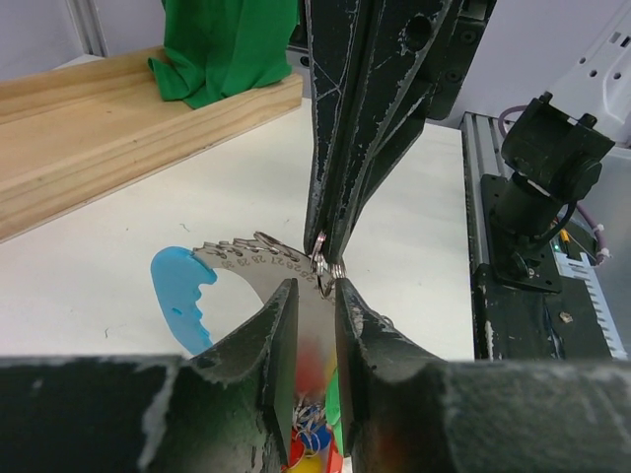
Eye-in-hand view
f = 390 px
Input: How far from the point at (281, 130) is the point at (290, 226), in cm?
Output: That's roughly 21.0 cm.
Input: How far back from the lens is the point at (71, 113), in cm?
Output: It's roughly 54.0 cm from the lens.
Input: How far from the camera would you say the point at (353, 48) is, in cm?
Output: It's 11.3 cm away.
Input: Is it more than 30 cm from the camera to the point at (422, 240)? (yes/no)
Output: yes
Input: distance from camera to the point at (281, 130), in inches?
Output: That's 22.7 in.
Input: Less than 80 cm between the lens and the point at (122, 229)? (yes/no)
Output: yes
